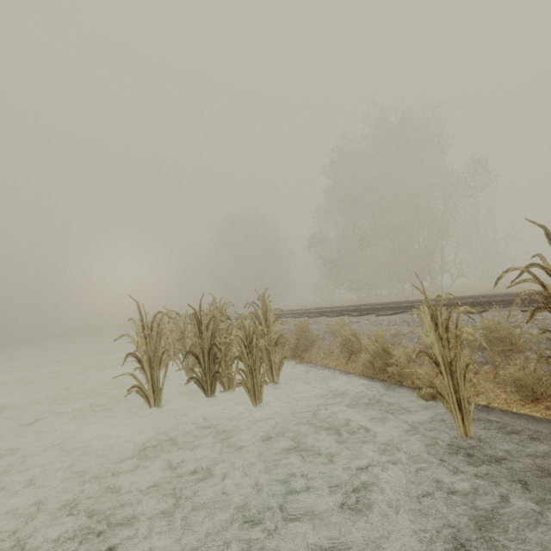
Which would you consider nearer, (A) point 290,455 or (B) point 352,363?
(A) point 290,455

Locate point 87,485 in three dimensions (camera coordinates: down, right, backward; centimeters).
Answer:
(218, -196, -286)

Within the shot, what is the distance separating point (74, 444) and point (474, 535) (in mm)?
4678

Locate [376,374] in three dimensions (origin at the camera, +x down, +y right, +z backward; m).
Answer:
(1.62, 1.65, -4.50)

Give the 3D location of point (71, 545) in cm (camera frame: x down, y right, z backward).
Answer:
(203, -153, -208)

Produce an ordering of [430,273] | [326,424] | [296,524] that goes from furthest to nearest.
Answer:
[430,273]
[326,424]
[296,524]

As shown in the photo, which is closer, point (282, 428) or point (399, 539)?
point (399, 539)

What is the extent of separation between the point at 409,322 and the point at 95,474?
5.69 m

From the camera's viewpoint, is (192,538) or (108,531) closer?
(192,538)

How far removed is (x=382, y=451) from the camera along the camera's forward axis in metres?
2.63

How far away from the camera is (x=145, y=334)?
4.59 metres

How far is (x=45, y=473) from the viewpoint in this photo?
320cm

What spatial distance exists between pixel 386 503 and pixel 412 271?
17.5m

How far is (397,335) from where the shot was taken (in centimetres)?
504

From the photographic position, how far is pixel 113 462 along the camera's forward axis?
3238mm

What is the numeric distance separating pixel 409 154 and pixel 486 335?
75.4ft

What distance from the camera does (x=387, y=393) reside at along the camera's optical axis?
3908mm

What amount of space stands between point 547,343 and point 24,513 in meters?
5.73

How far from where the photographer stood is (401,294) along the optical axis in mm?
22234

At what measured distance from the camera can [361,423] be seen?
3.24 metres

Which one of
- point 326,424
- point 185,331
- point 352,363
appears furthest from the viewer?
point 185,331

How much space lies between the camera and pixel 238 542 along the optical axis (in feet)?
6.16
